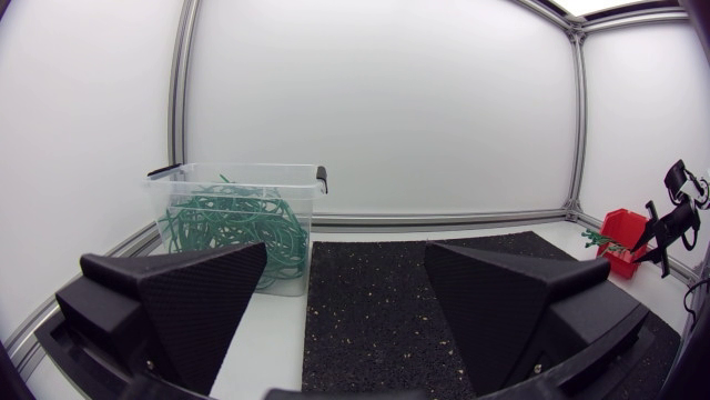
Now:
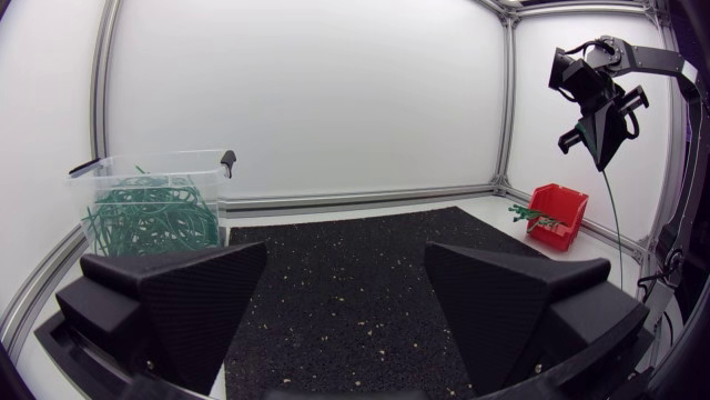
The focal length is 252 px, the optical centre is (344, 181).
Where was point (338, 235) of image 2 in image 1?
[421, 255]
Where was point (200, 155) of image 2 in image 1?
[291, 168]
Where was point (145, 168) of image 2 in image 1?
[230, 177]
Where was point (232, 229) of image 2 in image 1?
[314, 243]
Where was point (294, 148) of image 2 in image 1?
[379, 167]
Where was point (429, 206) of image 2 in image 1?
[506, 230]
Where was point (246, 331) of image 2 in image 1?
[329, 344]
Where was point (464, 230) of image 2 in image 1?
[539, 255]
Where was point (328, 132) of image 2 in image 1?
[413, 152]
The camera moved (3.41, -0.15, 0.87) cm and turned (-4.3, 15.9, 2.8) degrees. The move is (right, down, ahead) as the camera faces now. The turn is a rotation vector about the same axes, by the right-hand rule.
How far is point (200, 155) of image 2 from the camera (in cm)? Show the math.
In image 1: (291, 168)
Lens distortion: too large to triangulate
Estimated depth ~ 40.9 cm
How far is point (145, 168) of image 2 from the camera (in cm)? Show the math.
In image 1: (230, 177)
Lens distortion: too large to triangulate
Estimated depth ~ 36.8 cm
